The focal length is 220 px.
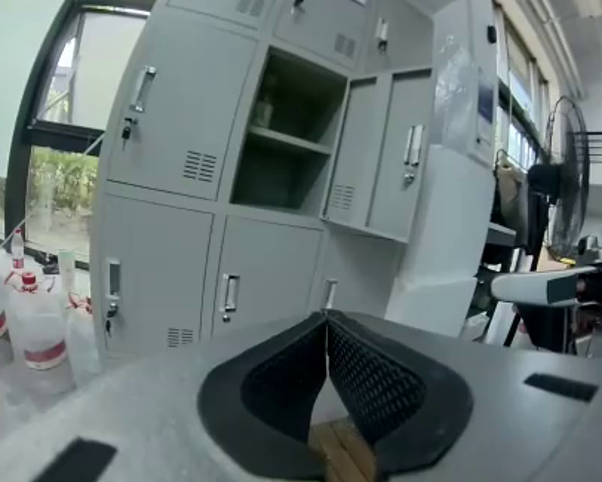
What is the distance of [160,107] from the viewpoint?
403mm

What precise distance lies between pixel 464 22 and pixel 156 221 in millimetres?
2573

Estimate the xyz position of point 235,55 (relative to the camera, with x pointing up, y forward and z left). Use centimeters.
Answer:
(43.6, 41.7, 16.8)

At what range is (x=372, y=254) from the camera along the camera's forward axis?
2.299ft

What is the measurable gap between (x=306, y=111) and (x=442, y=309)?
1022 mm

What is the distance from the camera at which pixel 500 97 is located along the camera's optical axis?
6.024 feet

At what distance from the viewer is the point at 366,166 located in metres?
0.504

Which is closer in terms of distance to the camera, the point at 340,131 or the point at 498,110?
the point at 340,131

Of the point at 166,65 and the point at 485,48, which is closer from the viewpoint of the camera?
the point at 166,65

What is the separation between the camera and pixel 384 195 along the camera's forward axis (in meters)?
0.480

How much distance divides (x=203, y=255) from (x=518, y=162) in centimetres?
396.6

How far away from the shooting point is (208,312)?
568 mm

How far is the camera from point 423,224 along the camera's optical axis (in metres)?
0.693

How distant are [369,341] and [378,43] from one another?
813 mm

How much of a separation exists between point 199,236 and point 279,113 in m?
0.639

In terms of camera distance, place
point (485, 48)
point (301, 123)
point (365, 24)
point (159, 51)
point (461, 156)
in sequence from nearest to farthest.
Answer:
point (159, 51) → point (365, 24) → point (461, 156) → point (301, 123) → point (485, 48)

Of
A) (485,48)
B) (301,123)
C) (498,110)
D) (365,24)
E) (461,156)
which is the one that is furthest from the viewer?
(498,110)

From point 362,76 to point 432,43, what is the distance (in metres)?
0.472

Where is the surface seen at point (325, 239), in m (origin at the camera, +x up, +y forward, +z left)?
(0.003, 0.628, -0.068)

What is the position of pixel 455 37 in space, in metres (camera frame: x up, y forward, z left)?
(1.554, 1.073, -1.218)

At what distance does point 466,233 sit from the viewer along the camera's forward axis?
785 millimetres

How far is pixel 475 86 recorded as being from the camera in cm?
124.4

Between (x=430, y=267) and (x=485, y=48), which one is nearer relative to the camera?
(x=430, y=267)
